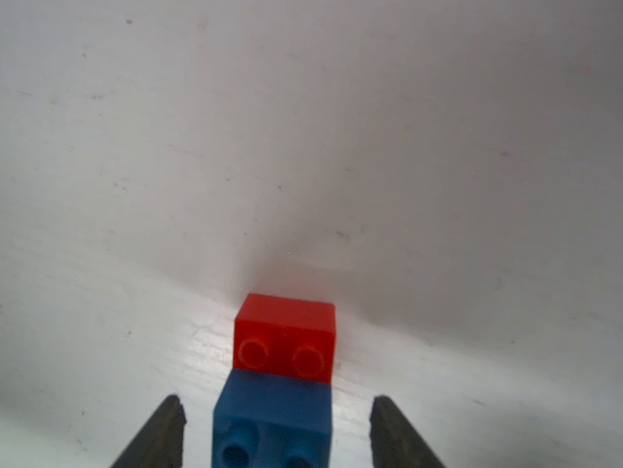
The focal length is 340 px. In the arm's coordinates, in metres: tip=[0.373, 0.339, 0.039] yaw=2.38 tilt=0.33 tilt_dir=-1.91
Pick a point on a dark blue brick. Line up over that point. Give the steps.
Dark blue brick: at (272, 447)
Spot straight below the gripper: (270, 417)
Gap right in the picture ≈ 0.001 m
Gap up in the picture ≈ -0.003 m
Picture right, in the arm's axes = (cos(yaw), sin(yaw)) = (cos(2.38), sin(2.38)) = (-0.724, 0.690)
Picture up, in the arm's axes = (-sin(yaw), cos(yaw)) = (-0.690, -0.724)
Move = gap right × picture right + gap up × picture up = 0.001 × (-0.724, 0.690) + (-0.003) × (-0.690, -0.724) = (0.001, 0.003) m
Goal = tip + move = (0.373, 0.339) + (0.001, 0.003) = (0.374, 0.342) m
Distance to move = √(0.001² + 0.003²) = 0.003 m
Lined up already (within 0.02 m)? 0.003 < 0.02, so yes
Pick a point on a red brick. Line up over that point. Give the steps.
Red brick: at (282, 335)
Spot straight below the gripper: (270, 417)
Gap right in the picture ≈ 0.002 m
Gap up in the picture ≈ 0.018 m
Picture right, in the arm's axes = (cos(yaw), sin(yaw)) = (cos(2.38), sin(2.38)) = (-0.724, 0.690)
Picture up, in the arm's axes = (-sin(yaw), cos(yaw)) = (-0.690, -0.724)
Move = gap right × picture right + gap up × picture up = 0.002 × (-0.724, 0.690) + 0.018 × (-0.690, -0.724) = (-0.014, -0.012) m
Goal = tip + move = (0.373, 0.339) + (-0.014, -0.012) = (0.359, 0.327) m
Distance to move = √((-0.014)² + (-0.012)²) = 0.018 m
Lined up already (within 0.02 m)? 0.018 < 0.02, so yes
